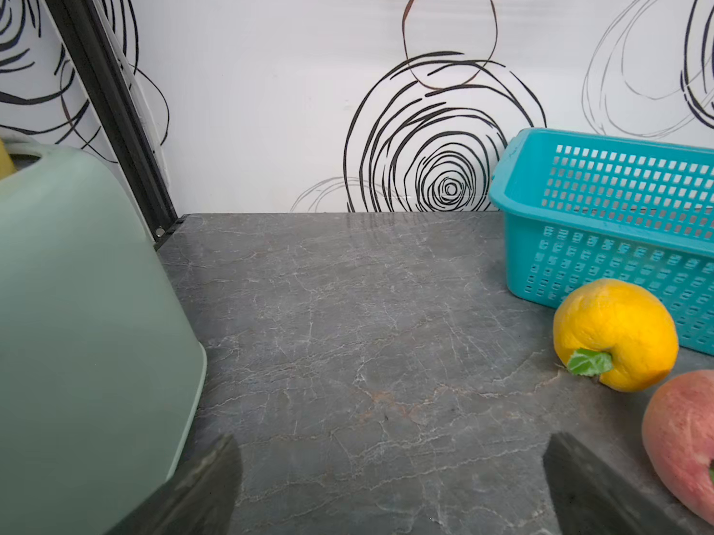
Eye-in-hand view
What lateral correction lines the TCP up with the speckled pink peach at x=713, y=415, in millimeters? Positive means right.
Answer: +165
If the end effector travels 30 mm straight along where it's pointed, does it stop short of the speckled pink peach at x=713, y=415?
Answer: yes
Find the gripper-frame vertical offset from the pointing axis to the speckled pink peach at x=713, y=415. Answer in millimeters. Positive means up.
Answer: -51
